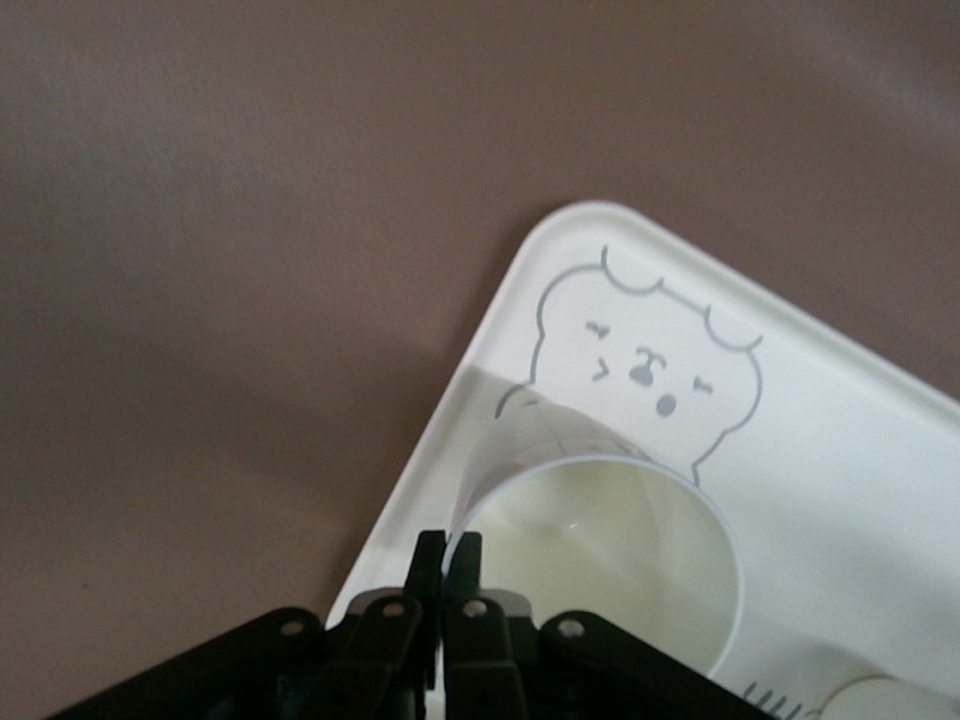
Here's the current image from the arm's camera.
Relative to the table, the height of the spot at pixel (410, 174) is zero millimetres.
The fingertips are seventy-two millimetres off the table.
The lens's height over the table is two hundred thirty millimetres.
